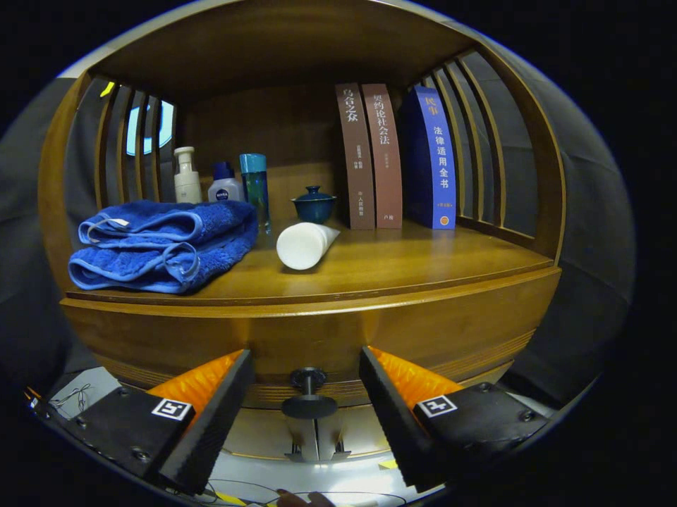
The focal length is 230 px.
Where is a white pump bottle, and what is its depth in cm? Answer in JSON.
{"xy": [187, 176], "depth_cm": 31.8}
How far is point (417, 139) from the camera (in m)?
0.274
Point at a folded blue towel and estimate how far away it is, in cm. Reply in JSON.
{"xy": [162, 243], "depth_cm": 15.5}
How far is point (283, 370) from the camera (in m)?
0.137
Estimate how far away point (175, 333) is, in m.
0.131
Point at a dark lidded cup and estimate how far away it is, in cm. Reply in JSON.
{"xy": [314, 204], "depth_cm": 34.2}
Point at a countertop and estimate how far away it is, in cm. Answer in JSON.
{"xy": [412, 264], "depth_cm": 17.5}
